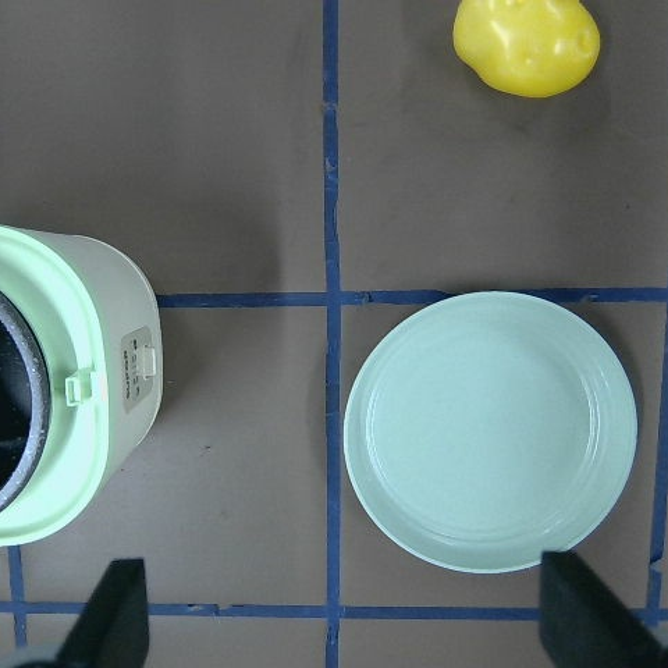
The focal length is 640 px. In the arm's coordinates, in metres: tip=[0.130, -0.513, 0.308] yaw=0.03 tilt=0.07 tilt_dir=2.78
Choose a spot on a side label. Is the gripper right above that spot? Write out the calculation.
Side label: at (138, 372)
Where the gripper would land: (335, 384)
Gap right in the picture ≈ -0.115 m
Gap up in the picture ≈ 0.023 m
Picture right, in the arm's axes = (cos(yaw), sin(yaw)) = (cos(0.03), sin(0.03)) = (1.000, 0.030)
Picture up, in the arm's axes = (-sin(yaw), cos(yaw)) = (-0.030, 1.000)
Move = gap right * picture right + gap up * picture up = -0.115 * (1.000, 0.030) + 0.023 * (-0.030, 1.000) = (-0.116, 0.020) m
Target = tip + move = (0.130, -0.513) + (-0.116, 0.020) = (0.014, -0.493) m
Length of the move = sqrt((-0.116)^2 + 0.020^2) = 0.118 m
Lined up (within 0.02 m)? 0.118 >= 0.02, so no
